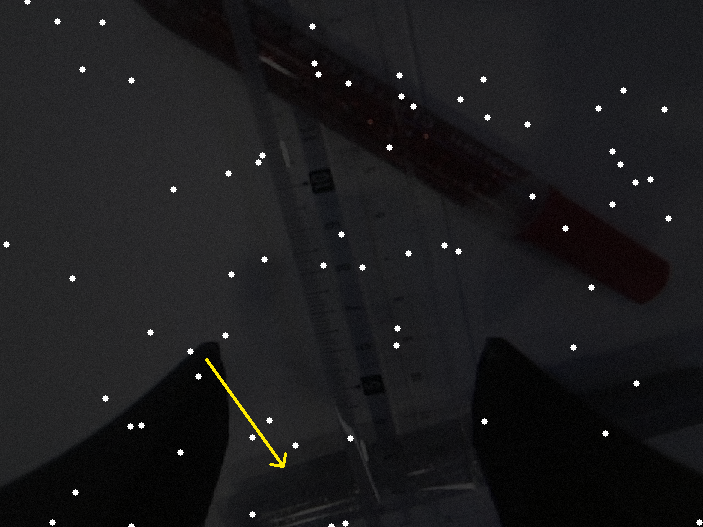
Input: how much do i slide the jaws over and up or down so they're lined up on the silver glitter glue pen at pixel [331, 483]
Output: 5mm to the left and 43mm down, roughly.
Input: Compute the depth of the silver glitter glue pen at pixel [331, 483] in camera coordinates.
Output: Around 142mm.
